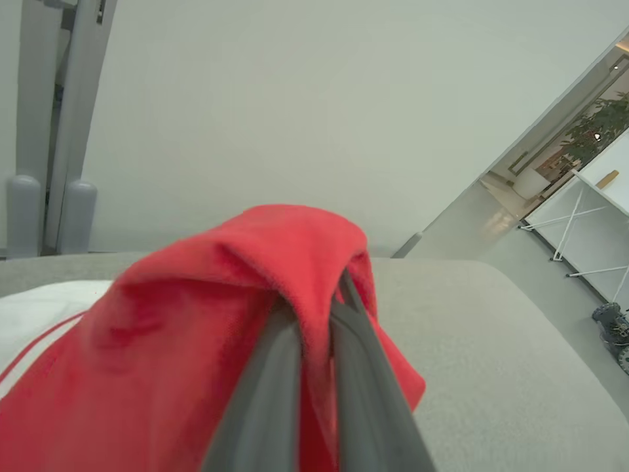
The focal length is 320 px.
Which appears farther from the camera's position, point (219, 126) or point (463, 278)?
point (463, 278)

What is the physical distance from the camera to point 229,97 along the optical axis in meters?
0.47

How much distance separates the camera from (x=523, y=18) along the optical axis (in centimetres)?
58.6

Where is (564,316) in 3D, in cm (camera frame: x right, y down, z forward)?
(175.2, 56.4, 226.2)

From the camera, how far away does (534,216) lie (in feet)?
10.65

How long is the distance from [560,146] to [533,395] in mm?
4014

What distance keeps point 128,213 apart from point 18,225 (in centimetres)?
15.2

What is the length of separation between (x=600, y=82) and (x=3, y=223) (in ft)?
15.22

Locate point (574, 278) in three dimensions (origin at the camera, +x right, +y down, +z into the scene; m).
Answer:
(2.396, 0.391, 2.976)

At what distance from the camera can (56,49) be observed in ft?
1.13

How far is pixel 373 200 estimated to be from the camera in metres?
0.83

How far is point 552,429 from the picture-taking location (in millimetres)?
444

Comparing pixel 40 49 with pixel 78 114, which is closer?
pixel 40 49

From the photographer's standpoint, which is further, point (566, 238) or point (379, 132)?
point (566, 238)

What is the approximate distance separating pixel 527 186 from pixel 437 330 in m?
4.04

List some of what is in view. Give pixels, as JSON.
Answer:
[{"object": "clothing", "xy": [168, 328]}]

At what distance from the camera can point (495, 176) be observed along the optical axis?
3.91 metres

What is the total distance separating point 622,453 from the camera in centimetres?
51.6
